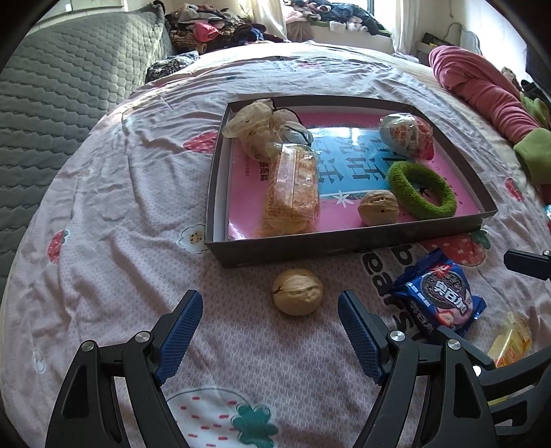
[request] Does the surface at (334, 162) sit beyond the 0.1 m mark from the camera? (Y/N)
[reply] Y.
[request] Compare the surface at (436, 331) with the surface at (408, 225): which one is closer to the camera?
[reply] The surface at (436, 331).
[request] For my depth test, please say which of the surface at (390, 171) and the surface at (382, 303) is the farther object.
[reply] The surface at (390, 171).
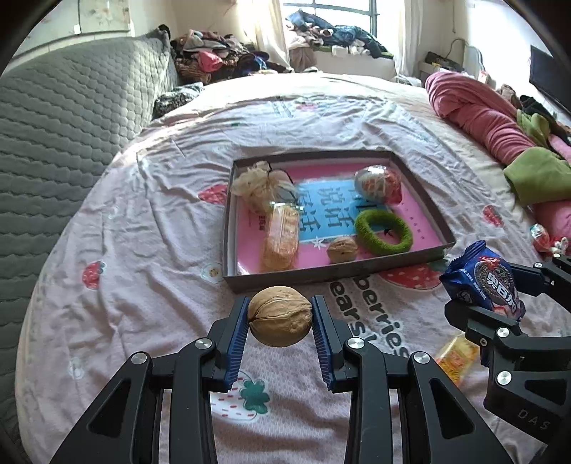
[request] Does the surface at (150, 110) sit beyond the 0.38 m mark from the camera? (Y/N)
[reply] Y.
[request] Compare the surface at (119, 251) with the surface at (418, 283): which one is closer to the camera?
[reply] The surface at (418, 283).
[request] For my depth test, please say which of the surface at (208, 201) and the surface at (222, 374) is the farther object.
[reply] The surface at (208, 201).
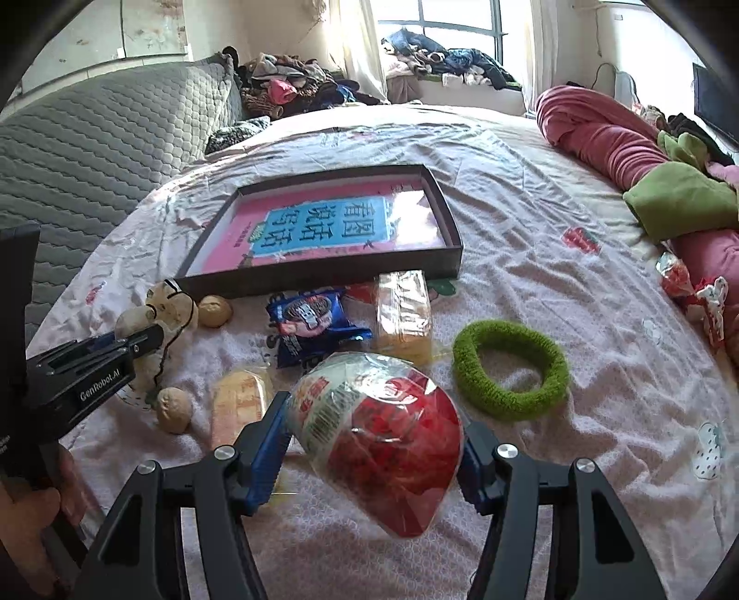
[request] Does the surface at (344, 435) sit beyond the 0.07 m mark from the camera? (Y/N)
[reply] Y.
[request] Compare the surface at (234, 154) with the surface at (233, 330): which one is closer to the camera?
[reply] The surface at (233, 330).
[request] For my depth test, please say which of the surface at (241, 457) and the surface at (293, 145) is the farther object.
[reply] The surface at (293, 145).
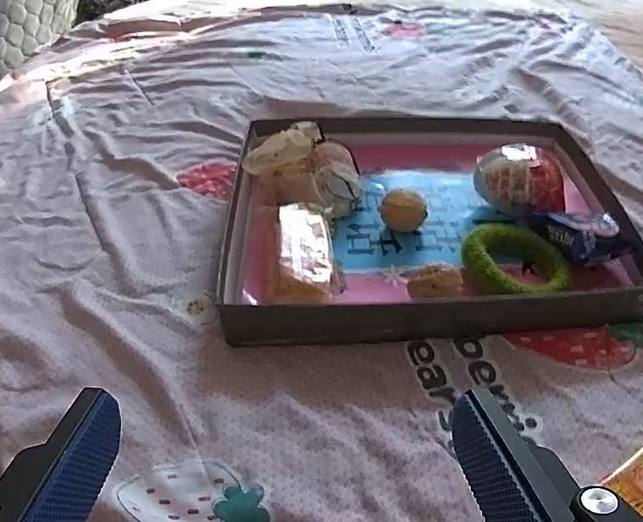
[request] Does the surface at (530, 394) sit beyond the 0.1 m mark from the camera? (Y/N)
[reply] Y.
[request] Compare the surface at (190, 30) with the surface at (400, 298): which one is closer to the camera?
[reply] The surface at (400, 298).
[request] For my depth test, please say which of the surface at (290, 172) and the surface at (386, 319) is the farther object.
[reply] The surface at (290, 172).
